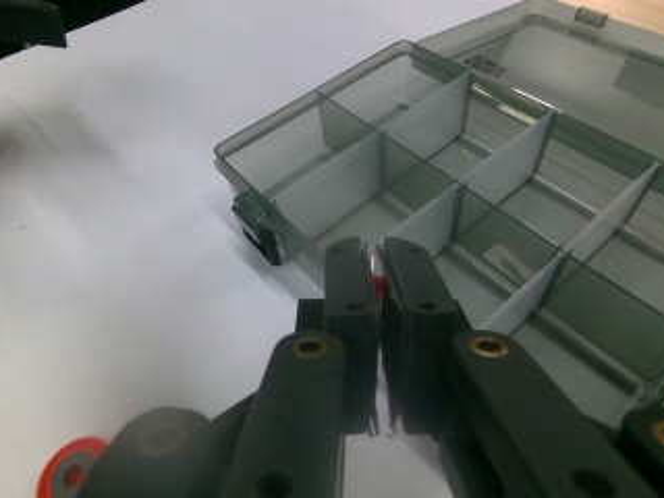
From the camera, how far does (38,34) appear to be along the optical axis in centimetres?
25.6

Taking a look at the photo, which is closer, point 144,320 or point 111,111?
point 144,320

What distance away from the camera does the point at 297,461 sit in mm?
49

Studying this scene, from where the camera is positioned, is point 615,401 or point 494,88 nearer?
point 615,401

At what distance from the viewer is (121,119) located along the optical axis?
31.3cm

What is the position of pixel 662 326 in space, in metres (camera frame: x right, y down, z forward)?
(0.106, 0.025, 0.144)

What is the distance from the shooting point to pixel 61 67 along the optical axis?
1.205 feet

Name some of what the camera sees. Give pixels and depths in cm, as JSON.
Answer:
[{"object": "wheel", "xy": [65, 472], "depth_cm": 16.7}, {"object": "box", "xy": [476, 177], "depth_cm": 19.3}]

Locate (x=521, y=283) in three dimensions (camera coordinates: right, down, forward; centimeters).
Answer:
(8.2, 1.5, 19.4)

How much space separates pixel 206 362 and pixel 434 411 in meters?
0.141

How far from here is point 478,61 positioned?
0.273 meters

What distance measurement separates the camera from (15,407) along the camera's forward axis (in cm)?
19.5

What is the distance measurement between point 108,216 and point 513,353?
0.811 ft

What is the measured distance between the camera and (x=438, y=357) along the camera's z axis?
75 mm

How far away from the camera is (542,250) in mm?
168

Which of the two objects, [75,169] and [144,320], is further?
[75,169]

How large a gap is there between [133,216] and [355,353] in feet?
0.710

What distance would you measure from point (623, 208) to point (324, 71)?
21.1 centimetres
